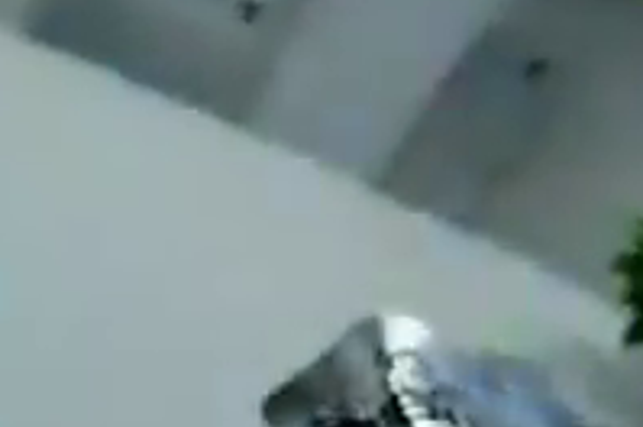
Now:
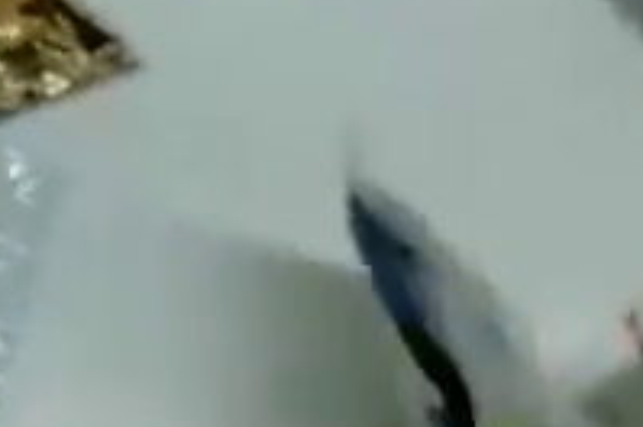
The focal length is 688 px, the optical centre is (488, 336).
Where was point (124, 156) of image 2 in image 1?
out of view
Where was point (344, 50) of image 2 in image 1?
out of view
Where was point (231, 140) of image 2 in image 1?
out of view
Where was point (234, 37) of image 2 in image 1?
out of view
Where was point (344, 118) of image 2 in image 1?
out of view
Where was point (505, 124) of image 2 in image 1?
out of view
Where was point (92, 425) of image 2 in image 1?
out of view
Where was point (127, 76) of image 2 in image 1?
out of view
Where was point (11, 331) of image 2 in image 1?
out of view
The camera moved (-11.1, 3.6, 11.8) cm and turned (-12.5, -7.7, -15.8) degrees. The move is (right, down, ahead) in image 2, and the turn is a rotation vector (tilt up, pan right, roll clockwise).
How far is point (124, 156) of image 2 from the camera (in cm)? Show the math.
In image 1: out of view, so can't triangulate
Depth by eye ≈ 15.0 cm
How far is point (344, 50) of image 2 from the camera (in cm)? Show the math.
In image 1: out of view, so can't triangulate
Depth by eye ≈ 26.5 cm
